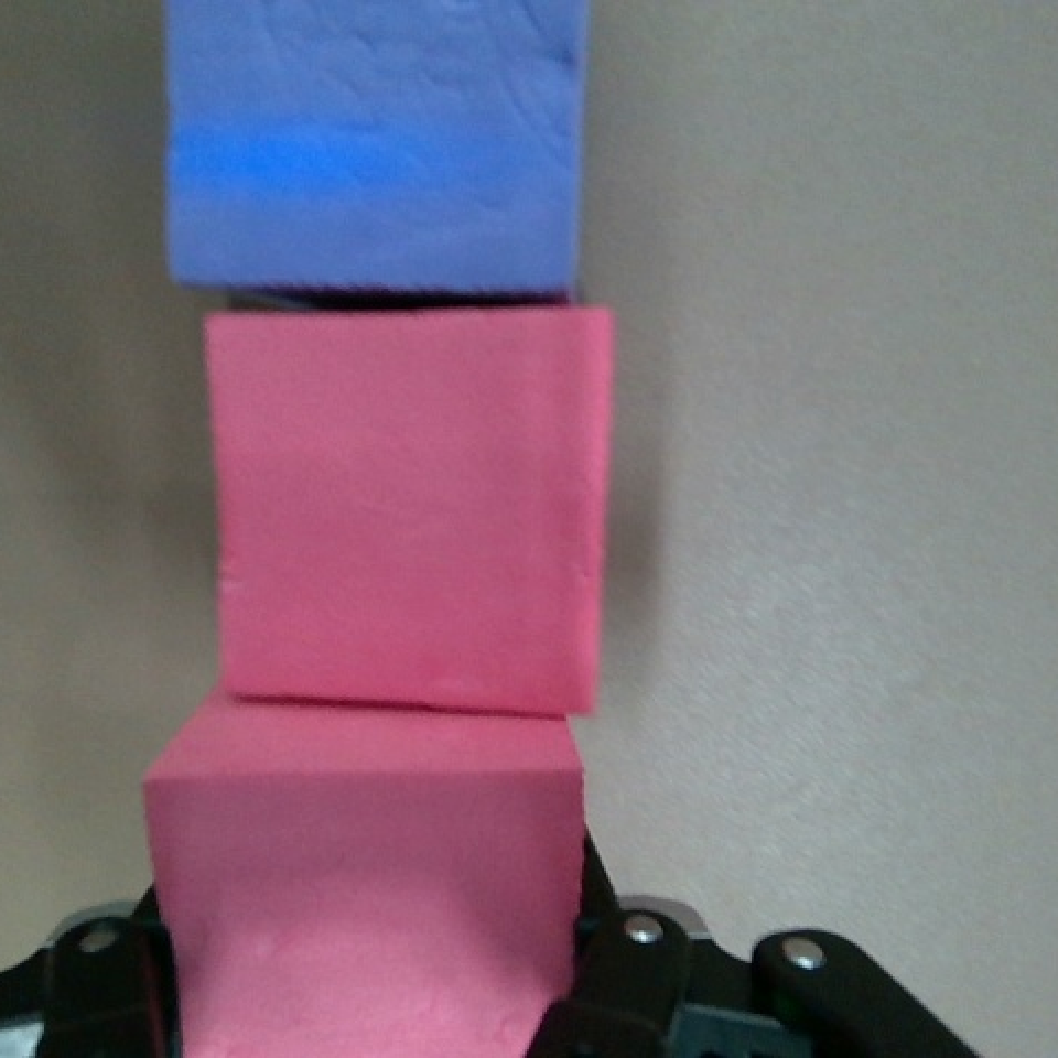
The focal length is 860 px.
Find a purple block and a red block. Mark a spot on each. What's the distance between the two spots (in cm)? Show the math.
Purple block: pixel (380, 133), depth ≈ 10.7 cm
Red block: pixel (366, 871), depth ≈ 11.6 cm
Gap in the image plane ≈ 9.6 cm
Depth gap = 11.6 − 10.7 = 0.9 cm
Straight-line distance = √(gap in the image plane² + depth gap²) = √(9.6² + 0.9²) = 9.6 cm
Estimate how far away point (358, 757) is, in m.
0.117
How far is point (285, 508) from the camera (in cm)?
11.8
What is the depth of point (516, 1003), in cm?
11.9
